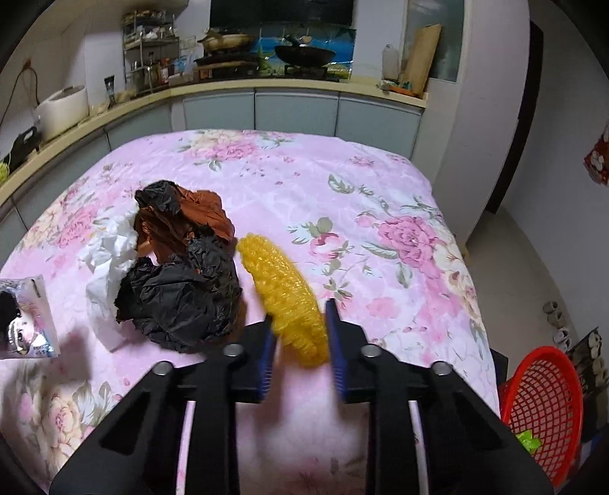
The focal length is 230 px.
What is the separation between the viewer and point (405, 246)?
0.658 ft

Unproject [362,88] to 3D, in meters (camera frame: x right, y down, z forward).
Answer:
(0.253, -0.673, 0.786)

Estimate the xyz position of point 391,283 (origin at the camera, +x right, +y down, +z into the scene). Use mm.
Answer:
(68, 25, 168)

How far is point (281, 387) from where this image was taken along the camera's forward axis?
0.385 feet

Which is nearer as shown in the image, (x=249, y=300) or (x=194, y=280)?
(x=194, y=280)

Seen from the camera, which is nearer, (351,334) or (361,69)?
(351,334)

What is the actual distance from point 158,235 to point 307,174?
0.20m

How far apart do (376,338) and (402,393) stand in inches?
3.38

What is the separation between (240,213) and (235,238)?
0.132ft

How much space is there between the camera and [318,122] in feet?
2.98

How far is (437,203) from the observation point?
0.84 m

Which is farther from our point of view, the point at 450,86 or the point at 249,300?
the point at 450,86

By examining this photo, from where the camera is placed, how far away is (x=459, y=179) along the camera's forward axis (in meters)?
0.74

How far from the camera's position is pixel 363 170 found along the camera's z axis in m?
0.32

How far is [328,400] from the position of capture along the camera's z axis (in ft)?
0.36

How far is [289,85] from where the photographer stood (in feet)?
2.65

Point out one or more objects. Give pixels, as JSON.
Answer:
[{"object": "yellow foam net", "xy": [286, 301]}, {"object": "red mesh basket", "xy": [544, 407]}]

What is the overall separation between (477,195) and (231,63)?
4.129ft
